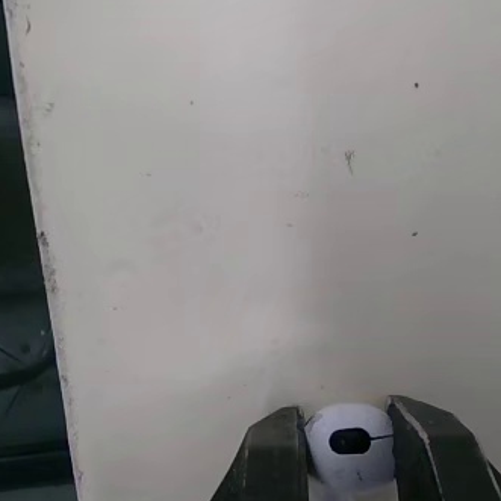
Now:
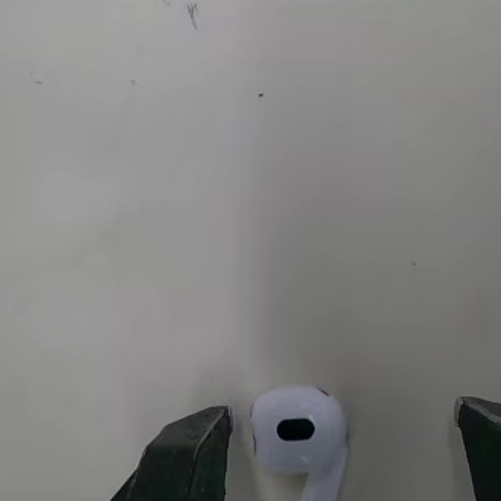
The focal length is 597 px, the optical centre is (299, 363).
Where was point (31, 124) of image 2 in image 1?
[199, 268]
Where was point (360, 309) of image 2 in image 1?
out of view
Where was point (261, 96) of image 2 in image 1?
[417, 237]
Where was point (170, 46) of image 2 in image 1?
[332, 194]
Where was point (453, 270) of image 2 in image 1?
out of view
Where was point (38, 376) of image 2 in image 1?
[194, 497]
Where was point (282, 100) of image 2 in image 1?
[437, 241]
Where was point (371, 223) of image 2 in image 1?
out of view
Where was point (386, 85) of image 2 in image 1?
out of view
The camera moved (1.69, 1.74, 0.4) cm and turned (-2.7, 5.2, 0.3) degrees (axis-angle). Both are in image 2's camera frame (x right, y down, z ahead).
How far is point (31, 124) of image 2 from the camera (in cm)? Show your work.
In image 1: (199, 268)
Lens distortion: small
Without the rotation = (199, 268) rotated by (2.7, -5.2, -0.3) degrees = (141, 237)
Shift in y = 237 - 124 = 113 px
Pixels from centre = 237 - 363 = -126 px
Depth = (focal length * move down - pixels from centre * move ahead) / shift = (597 * 1.74 - (-126) * 0.4) / 113 = (1038.78 - (-50.4)) / 113 = 1089.18 / 113 = 9.6 cm
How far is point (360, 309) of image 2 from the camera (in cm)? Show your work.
In image 1: out of view, so can't triangulate
Estimated depth ≈ 10.4 cm
